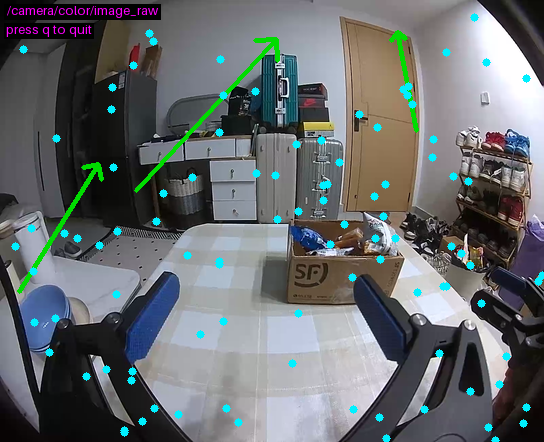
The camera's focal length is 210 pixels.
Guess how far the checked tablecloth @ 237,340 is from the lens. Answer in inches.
Its depth is about 11.2 inches.
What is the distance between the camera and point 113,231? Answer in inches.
Estimated at 70.3 inches.
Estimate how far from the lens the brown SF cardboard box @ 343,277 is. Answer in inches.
Estimated at 12.9 inches.
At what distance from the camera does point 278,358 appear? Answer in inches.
9.9 inches from the camera.
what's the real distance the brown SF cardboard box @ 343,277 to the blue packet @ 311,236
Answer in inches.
Approximately 4.0 inches.
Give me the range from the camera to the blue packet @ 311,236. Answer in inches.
Close to 15.2 inches.
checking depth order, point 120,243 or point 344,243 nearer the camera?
Point 344,243, by the look of it.
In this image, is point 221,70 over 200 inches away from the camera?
No.
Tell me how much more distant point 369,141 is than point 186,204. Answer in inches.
By about 10.6 inches.
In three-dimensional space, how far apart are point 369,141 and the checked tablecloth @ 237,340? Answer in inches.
Best guess: 91.6 inches.
